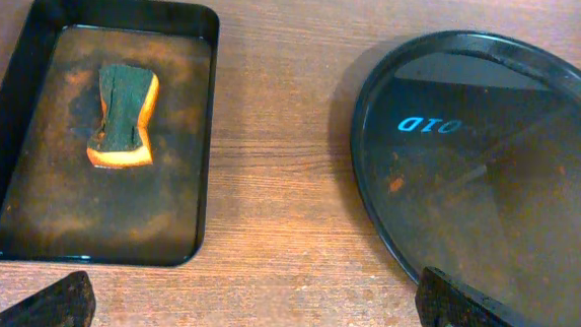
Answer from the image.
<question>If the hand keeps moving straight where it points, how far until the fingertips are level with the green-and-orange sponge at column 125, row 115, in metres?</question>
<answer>Roughly 0.220 m.</answer>
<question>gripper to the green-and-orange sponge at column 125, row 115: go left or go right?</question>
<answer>Should be left.</answer>
